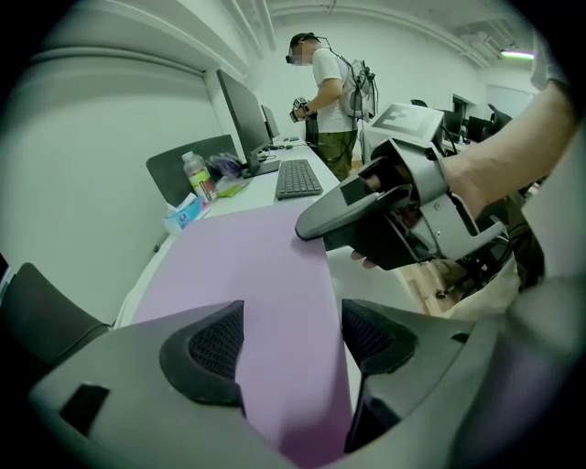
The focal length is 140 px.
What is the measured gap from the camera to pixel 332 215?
115 mm

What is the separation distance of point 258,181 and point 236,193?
115 millimetres

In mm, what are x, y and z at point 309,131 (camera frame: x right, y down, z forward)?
(233, -1580, 1841)

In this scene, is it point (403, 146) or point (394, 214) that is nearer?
point (403, 146)

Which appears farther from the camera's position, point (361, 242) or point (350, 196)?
point (361, 242)

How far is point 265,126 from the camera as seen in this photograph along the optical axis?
2.420 feet

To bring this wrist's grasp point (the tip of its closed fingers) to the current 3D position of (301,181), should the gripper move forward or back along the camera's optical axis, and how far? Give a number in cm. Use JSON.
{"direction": "forward", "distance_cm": 30.8}

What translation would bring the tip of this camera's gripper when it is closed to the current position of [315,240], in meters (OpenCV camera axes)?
(0.010, -0.047, 0.007)

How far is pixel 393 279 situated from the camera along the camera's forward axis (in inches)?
6.48

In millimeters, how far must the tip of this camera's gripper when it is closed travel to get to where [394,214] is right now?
131

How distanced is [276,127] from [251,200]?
145.7 cm

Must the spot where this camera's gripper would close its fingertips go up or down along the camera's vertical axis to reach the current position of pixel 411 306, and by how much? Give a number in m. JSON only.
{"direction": "down", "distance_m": 0.039}

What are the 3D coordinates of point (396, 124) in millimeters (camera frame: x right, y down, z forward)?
(91, -99, 88)

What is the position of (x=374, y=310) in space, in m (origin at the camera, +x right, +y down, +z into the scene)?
(0.043, 0.041, 0.062)

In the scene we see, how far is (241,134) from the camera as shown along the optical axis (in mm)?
382

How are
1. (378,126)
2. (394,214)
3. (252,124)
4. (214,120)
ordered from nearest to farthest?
(378,126) → (394,214) → (252,124) → (214,120)

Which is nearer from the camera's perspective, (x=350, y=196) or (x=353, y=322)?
(x=353, y=322)

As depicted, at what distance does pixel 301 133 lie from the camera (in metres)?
1.993

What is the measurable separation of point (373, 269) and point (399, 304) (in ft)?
0.199

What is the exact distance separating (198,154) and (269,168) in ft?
1.185

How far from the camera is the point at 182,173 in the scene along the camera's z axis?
1.403 ft

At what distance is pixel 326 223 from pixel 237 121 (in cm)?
47.9

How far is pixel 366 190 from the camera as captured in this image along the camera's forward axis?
0.102 meters

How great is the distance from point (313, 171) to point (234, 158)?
48.8 cm

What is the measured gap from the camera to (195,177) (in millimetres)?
394

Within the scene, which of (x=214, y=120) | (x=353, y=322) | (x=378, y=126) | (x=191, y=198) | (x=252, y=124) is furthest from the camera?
(x=214, y=120)

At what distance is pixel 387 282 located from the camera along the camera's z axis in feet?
0.537
